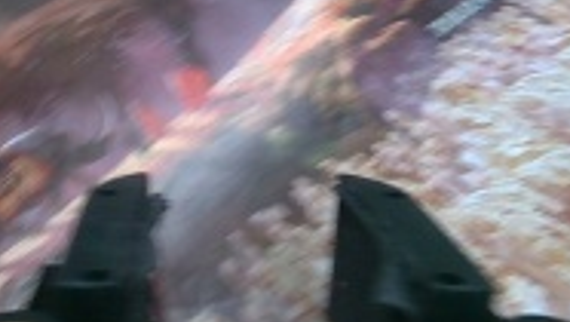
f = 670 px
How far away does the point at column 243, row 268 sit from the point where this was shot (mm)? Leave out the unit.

122

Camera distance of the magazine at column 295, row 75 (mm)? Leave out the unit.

150

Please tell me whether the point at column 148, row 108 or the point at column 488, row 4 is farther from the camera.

point at column 488, row 4

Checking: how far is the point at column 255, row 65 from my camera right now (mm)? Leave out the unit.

150

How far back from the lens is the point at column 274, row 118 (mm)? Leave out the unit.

143

